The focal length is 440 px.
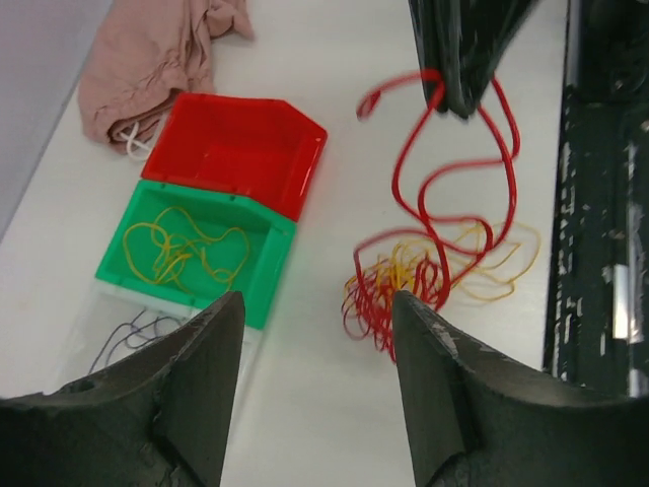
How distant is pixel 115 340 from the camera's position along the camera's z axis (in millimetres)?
505

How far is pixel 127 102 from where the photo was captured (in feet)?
1.914

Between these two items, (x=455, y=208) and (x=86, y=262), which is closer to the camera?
(x=455, y=208)

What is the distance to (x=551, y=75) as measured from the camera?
0.506 meters

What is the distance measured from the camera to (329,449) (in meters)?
0.415

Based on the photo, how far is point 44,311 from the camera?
0.551 meters

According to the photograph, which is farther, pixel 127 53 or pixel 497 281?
pixel 127 53

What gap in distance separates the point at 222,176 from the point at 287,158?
8.8 centimetres

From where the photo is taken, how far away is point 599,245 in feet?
1.394

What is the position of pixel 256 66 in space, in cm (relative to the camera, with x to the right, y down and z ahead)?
(-9.7, -25.0, 61.6)

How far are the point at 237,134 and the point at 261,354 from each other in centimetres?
27.5

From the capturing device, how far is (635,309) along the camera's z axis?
39.6 cm

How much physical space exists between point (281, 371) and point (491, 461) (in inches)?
16.09

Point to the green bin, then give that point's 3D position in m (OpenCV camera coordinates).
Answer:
(276,275), at (-0.051, 0.034, 0.463)

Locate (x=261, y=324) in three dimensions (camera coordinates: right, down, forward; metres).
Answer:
(-0.065, 0.082, 0.447)

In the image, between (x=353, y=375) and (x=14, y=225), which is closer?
(x=353, y=375)

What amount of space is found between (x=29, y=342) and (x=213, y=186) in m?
0.321

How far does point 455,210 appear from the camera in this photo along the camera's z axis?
18.61 inches
